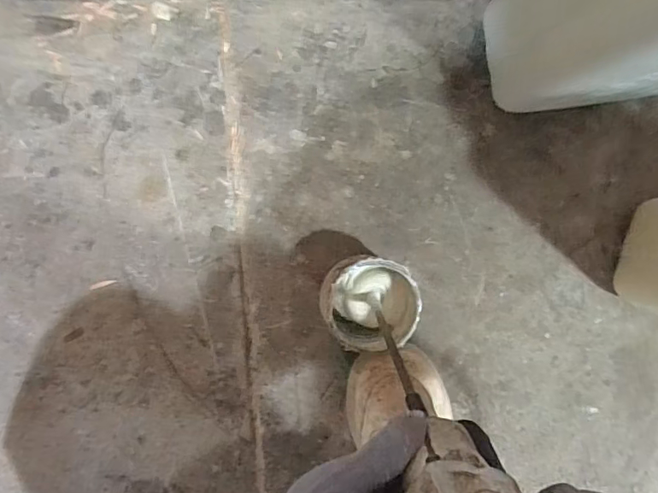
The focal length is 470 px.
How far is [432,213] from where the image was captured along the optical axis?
0.464 meters

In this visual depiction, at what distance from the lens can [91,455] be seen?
43.1 cm

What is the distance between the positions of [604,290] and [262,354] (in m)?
0.354

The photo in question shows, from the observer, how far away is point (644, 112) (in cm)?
49.1

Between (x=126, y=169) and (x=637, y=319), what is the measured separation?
1.732 ft

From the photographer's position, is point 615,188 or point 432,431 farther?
point 615,188

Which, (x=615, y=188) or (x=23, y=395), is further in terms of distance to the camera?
(x=615, y=188)

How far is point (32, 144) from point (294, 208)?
235 millimetres

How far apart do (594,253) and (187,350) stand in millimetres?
417

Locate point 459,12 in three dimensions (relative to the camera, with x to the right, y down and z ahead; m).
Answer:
(0.126, -0.227, 0.459)

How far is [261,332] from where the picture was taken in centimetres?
44.8

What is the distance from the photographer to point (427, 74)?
1.504 ft

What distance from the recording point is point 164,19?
0.423 m

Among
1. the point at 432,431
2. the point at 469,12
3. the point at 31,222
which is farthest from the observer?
the point at 469,12

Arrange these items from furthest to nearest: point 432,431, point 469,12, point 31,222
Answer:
point 469,12 → point 31,222 → point 432,431

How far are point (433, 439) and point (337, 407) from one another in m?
0.216

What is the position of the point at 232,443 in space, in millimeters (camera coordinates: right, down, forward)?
(-92, 186, 448)

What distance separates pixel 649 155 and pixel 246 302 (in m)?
0.440

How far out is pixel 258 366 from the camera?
44.9 cm

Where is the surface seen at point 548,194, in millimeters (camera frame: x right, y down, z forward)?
(221, -53, 479)

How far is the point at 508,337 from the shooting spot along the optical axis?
1.576 feet

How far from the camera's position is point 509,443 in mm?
483

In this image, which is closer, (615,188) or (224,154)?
(224,154)
